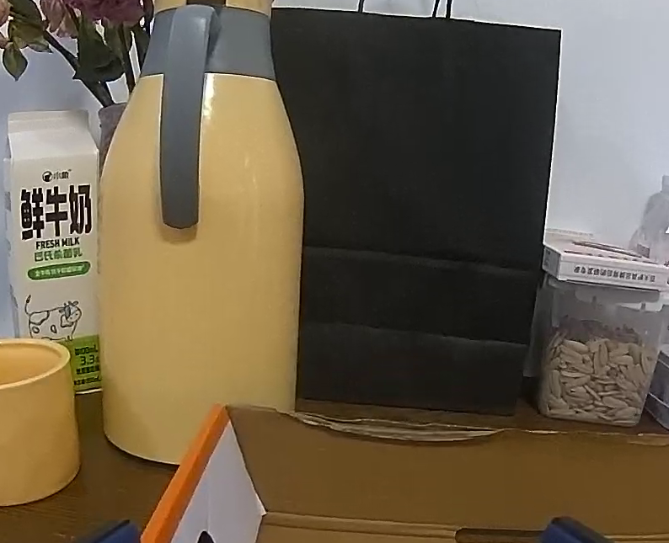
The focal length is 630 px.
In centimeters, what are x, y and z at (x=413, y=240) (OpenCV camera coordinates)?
(6.3, -2.6, 50.7)

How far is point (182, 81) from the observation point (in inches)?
12.28

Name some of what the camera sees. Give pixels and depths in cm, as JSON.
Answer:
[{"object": "open cardboard box", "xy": [498, 480], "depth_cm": 32.2}]

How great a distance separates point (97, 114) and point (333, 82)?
7.77 inches

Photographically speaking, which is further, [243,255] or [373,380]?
[373,380]

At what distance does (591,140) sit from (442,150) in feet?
0.66

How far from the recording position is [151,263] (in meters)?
0.36

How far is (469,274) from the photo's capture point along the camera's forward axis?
502 mm

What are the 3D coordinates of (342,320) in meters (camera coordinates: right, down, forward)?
(0.007, 0.040, 0.519)

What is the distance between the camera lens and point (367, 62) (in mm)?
493

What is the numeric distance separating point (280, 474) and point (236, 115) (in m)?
0.21

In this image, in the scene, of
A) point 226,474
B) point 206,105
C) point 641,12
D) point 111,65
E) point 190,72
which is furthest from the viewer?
point 641,12

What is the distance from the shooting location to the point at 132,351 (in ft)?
1.25

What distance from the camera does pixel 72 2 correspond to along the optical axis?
0.41m

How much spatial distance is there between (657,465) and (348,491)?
0.593 feet

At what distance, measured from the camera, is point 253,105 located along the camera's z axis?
38.2 cm

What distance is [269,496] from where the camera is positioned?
0.33 meters

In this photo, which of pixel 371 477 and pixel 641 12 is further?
pixel 641 12
